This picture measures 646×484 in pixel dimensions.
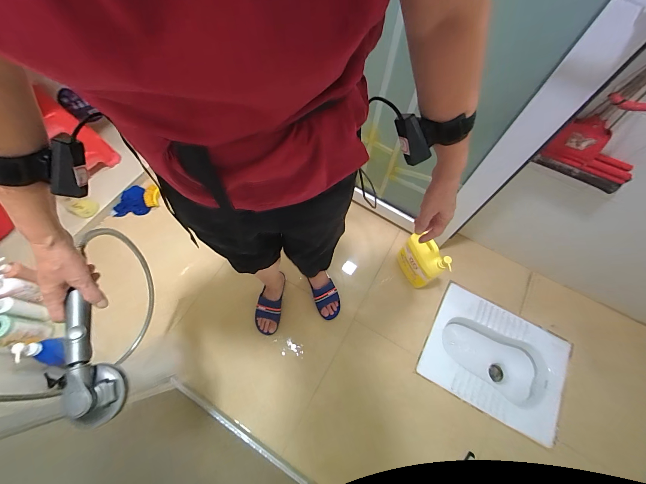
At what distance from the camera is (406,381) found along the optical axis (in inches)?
40.53

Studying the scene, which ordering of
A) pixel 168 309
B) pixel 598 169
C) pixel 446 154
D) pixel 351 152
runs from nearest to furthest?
pixel 351 152 < pixel 446 154 < pixel 598 169 < pixel 168 309

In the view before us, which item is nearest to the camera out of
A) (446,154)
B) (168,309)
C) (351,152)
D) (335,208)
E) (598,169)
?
(351,152)

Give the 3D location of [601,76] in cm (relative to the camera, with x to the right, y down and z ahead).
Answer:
(50.2, -29.9, 51.3)

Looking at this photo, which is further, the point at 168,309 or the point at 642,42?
the point at 168,309

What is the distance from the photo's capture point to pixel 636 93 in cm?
58.5

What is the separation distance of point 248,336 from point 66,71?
41.47 inches

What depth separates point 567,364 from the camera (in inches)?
42.41

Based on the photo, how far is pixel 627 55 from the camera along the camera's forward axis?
1.554 feet

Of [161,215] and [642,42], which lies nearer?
[642,42]

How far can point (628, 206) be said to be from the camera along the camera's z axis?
76.0cm

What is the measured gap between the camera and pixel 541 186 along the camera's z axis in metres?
1.00

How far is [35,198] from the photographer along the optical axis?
14.28 inches

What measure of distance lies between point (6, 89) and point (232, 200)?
24.4cm

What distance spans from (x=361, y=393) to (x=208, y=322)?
640mm

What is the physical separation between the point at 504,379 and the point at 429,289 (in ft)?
1.57

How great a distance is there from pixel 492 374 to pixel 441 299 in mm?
417

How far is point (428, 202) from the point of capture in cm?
47.7

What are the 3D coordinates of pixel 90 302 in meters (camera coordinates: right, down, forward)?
(-0.364, 0.094, 0.449)

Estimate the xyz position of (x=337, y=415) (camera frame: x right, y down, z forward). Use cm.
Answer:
(5.0, 59.7, 98.5)

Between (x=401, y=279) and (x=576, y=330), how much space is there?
0.67 m

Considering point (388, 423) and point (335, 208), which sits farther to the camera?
point (388, 423)

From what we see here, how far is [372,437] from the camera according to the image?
0.94 metres
